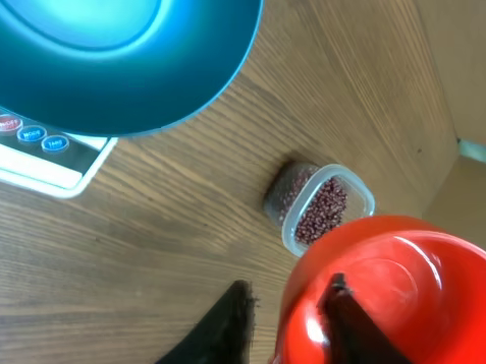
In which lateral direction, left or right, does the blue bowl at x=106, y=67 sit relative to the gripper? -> In the photo, the blue bowl at x=106, y=67 is found to the left of the gripper.
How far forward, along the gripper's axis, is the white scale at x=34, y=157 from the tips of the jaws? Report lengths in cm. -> The approach depth from the fingertips to the white scale at x=34, y=157 is about 13.9 cm.
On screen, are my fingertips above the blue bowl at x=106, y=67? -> No.
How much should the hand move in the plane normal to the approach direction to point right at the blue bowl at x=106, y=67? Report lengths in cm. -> Aligning the claw with the blue bowl at x=106, y=67 in the end effector's frame takes 12.0 cm left and 4.5 cm up.
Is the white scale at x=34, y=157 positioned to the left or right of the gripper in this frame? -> For alignment with the white scale at x=34, y=157, the direction of travel is left.
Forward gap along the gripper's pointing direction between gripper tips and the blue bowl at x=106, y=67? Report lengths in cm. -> The forward offset of the blue bowl at x=106, y=67 from the gripper's fingertips along the gripper's pointing direction is 15.2 cm.
